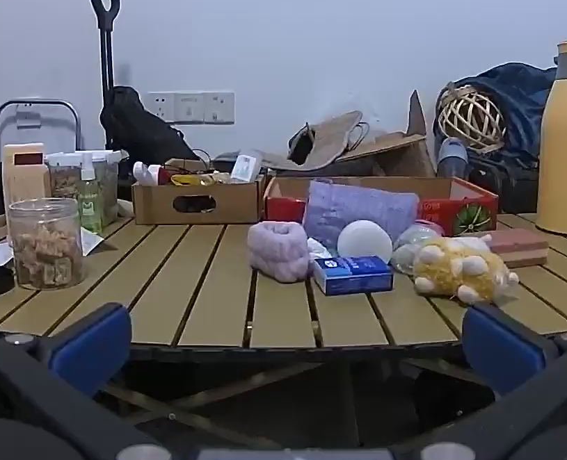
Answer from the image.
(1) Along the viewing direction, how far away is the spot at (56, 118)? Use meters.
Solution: ~1.42 m.
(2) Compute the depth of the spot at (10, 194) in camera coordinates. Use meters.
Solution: ~0.74 m.
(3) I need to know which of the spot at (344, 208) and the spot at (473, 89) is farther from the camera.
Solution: The spot at (473, 89).
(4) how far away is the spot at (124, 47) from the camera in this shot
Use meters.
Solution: ~1.39 m.
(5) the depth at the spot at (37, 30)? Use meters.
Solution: ~1.36 m.
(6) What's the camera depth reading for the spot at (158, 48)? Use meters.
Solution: ~1.40 m.
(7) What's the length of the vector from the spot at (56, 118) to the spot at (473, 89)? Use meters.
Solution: ~1.20 m.
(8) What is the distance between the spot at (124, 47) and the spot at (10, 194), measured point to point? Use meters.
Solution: ~0.81 m.
